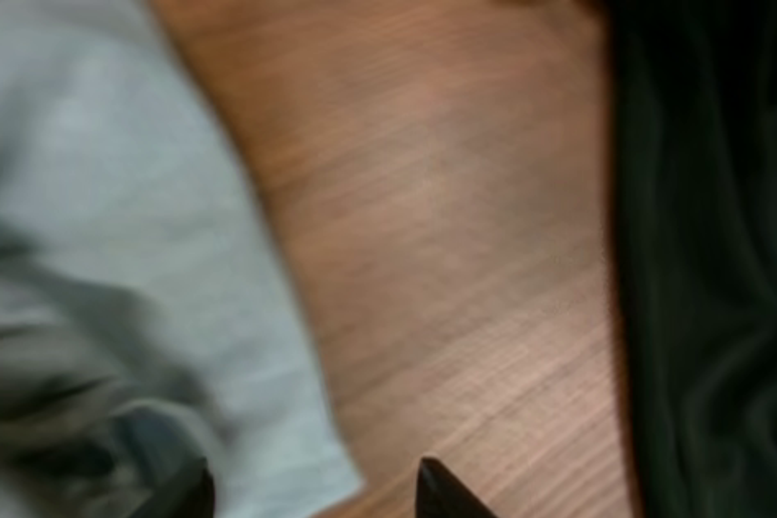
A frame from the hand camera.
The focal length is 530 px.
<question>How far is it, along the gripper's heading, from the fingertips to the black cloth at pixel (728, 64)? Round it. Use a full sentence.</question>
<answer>To be level with the black cloth at pixel (728, 64), the gripper must still advance 21 centimetres.</answer>
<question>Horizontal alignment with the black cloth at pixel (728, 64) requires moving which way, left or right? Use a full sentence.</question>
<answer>To reach the black cloth at pixel (728, 64), the hand has to go right.</answer>
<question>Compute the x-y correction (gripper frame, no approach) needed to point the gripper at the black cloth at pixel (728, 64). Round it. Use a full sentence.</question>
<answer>In the gripper's own frame, pointing the fingers straight at the black cloth at pixel (728, 64) calls for a shift of 20 centimetres right and 6 centimetres up.</answer>
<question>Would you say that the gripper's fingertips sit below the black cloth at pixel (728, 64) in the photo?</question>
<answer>Yes.</answer>
